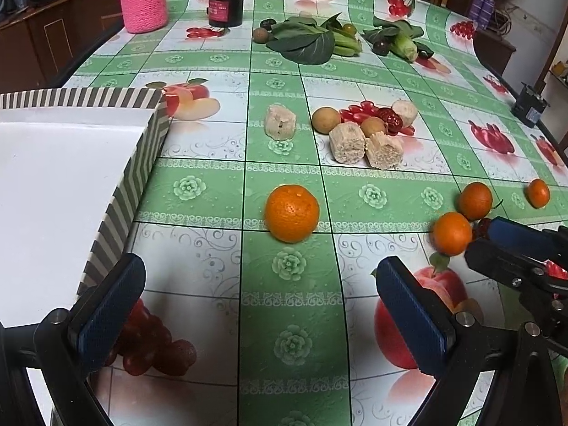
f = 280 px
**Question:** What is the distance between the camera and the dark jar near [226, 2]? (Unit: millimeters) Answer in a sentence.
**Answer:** In this image, the depth of the dark jar near [226, 2] is roughly 374mm.

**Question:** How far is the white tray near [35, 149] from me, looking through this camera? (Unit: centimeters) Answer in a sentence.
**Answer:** In camera coordinates, the white tray near [35, 149] has a depth of 19.5cm.

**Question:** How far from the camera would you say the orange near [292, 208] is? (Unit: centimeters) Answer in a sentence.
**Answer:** In this image, the depth of the orange near [292, 208] is roughly 15.4cm.

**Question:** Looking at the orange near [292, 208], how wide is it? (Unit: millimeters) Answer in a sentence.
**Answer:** The true width of the orange near [292, 208] is 32mm.

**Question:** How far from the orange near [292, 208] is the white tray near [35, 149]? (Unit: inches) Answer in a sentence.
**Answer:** The segment joining the white tray near [35, 149] and the orange near [292, 208] has a length of 9.0in.

